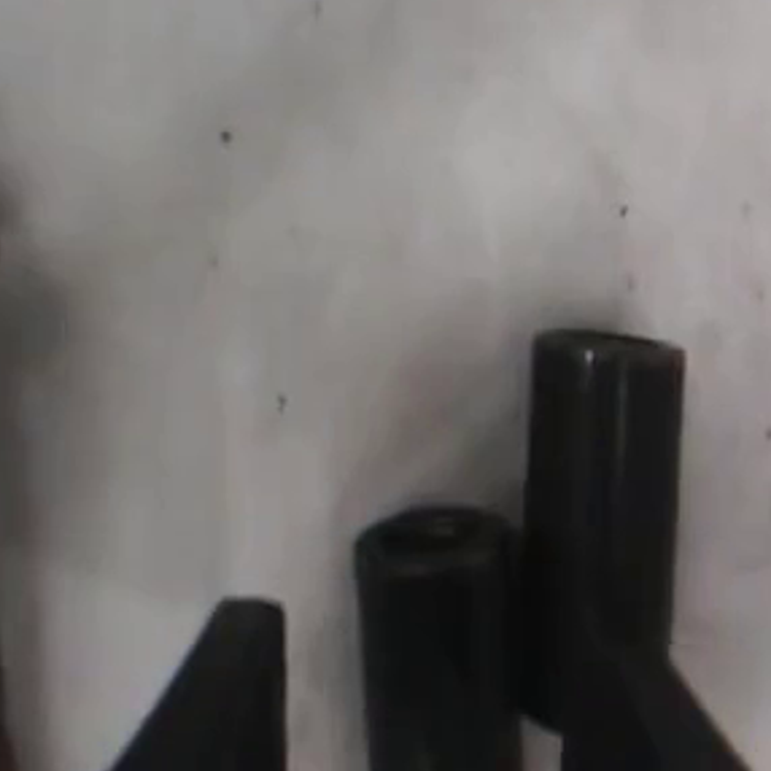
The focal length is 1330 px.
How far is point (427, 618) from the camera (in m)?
0.13
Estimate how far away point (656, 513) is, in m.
0.14
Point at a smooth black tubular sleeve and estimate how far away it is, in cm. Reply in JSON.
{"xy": [438, 564], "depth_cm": 13.2}
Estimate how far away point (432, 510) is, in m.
0.14
